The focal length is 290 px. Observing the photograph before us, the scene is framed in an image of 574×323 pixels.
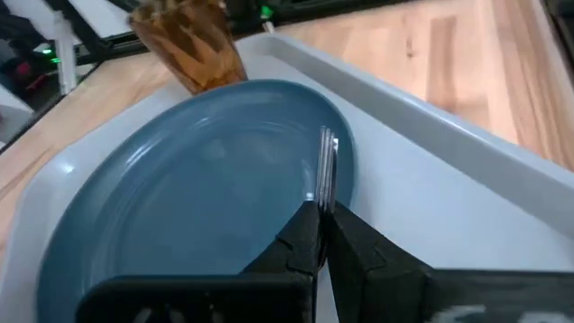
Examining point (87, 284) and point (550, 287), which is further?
point (87, 284)

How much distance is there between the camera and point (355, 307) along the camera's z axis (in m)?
0.06

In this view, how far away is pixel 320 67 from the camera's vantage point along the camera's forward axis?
0.29 metres

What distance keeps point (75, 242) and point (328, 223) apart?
0.24 meters

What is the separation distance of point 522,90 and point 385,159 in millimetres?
114

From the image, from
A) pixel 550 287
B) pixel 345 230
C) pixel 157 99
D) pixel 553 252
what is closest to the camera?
pixel 550 287

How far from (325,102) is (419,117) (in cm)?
6.7

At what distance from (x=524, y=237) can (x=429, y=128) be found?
83 millimetres

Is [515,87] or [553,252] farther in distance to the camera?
[515,87]

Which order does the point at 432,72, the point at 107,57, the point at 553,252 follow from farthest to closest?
the point at 107,57, the point at 432,72, the point at 553,252

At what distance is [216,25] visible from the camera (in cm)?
28.8

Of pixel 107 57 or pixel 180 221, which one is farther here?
pixel 107 57

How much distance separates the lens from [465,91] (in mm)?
228

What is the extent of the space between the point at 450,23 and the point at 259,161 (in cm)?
24.2

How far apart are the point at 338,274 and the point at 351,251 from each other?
1.5 cm

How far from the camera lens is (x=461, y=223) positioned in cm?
16.3

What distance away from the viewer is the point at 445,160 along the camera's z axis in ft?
0.62

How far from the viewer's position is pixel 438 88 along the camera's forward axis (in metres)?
0.24

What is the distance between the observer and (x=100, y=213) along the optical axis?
25.6 cm

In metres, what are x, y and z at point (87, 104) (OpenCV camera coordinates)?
(-0.336, -0.096, 0.495)

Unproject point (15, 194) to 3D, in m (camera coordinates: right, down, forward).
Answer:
(-0.346, 0.043, 0.377)

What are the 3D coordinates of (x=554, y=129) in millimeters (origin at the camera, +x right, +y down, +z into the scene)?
(171, -20, 180)

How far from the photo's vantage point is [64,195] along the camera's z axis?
333 mm
